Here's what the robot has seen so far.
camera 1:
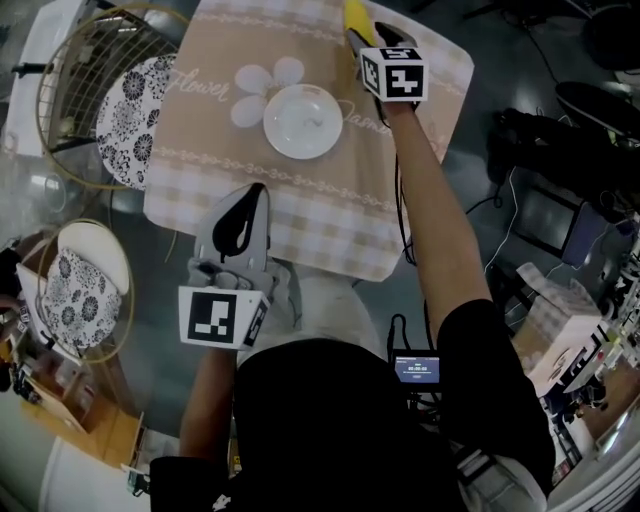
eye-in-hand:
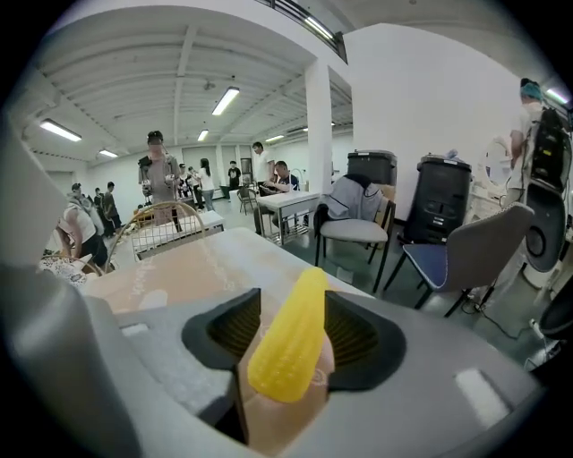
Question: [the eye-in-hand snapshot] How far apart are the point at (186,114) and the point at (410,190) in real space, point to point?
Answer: Approximately 490 cm

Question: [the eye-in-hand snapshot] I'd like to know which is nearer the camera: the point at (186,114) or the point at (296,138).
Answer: The point at (186,114)

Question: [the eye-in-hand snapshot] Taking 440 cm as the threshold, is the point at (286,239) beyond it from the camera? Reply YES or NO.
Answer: NO

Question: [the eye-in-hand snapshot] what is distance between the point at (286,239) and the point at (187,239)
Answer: Approximately 116 cm

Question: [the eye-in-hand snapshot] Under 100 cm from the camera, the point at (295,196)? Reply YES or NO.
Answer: NO

